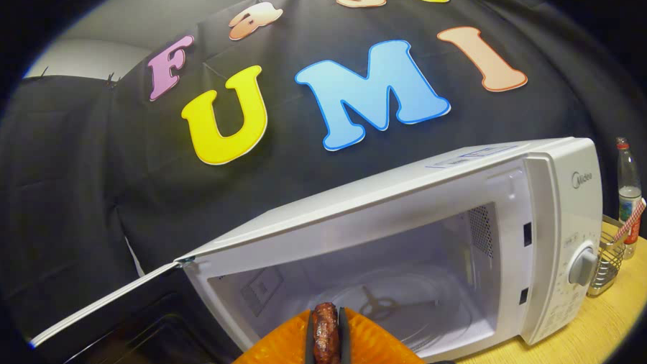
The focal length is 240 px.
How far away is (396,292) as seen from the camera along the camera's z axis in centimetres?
31.1

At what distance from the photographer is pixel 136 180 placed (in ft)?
2.248

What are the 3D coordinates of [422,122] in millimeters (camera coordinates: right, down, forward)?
(234, -172, 520)

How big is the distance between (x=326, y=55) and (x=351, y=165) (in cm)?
38.3

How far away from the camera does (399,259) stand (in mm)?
405

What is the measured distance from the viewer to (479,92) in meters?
0.464

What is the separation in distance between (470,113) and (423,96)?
0.415 ft

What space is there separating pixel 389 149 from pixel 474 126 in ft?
0.750

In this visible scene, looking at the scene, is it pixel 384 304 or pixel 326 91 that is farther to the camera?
pixel 326 91

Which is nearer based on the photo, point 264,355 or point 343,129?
point 264,355

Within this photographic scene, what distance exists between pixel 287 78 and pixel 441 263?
649mm

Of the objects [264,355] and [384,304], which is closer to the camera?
[264,355]

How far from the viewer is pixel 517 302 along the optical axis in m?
0.134

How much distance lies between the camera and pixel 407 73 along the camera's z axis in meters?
0.530

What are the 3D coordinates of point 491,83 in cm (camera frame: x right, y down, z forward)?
(42.6, -32.0, 44.6)

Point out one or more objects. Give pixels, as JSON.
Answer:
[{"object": "food", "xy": [326, 334]}, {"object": "white microwave", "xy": [507, 186]}, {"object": "dial", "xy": [583, 266]}]

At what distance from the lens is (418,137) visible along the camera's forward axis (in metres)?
0.523

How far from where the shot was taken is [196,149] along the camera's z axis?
66.5 centimetres
